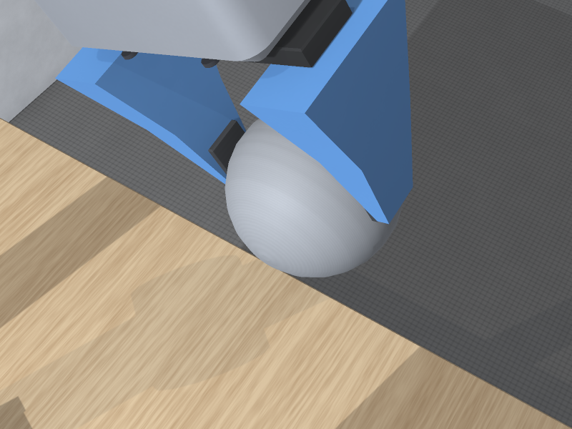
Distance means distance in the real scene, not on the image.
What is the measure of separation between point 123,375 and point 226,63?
131.9 centimetres

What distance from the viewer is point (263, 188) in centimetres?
25.7

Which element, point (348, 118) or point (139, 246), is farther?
point (139, 246)

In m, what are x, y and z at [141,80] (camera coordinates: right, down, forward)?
(-0.043, -0.040, 0.263)

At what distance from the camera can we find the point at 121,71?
25.7 centimetres

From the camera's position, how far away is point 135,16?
0.697 ft

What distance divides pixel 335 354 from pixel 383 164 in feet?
1.339

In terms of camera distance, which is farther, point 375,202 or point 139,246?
point 139,246

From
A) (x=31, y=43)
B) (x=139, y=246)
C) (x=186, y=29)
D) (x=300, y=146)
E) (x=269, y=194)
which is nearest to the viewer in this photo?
(x=186, y=29)

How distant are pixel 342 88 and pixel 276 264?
81mm

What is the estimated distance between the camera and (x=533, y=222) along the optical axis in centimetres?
164.5

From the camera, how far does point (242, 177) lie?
0.862 ft

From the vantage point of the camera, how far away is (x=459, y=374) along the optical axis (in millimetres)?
622

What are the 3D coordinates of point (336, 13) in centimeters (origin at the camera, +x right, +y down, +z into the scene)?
(1.2, -4.7, 20.7)

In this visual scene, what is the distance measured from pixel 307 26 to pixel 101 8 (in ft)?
0.174

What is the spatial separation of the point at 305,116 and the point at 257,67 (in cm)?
168.2

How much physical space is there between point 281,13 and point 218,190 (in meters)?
1.454

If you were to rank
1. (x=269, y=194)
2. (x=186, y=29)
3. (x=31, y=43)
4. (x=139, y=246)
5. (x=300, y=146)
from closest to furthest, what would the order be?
(x=186, y=29) < (x=300, y=146) < (x=269, y=194) < (x=139, y=246) < (x=31, y=43)

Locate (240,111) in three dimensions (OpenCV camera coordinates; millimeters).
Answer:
(-91, -207, 1774)

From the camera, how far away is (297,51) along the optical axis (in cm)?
20.2

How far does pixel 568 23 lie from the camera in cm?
199.3

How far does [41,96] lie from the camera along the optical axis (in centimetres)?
176.9
